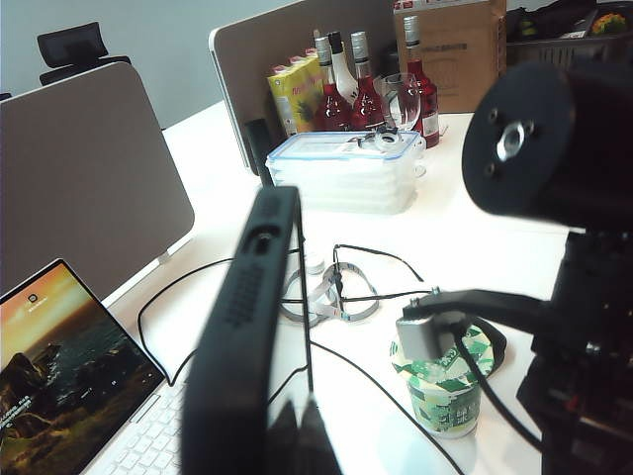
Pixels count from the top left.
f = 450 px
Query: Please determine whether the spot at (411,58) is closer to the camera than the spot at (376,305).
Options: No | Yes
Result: No
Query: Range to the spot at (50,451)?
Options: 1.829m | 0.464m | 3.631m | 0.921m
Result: 0.464m
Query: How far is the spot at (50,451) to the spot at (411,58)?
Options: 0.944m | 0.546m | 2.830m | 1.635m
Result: 0.944m
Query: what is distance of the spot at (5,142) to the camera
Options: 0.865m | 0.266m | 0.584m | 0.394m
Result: 0.584m
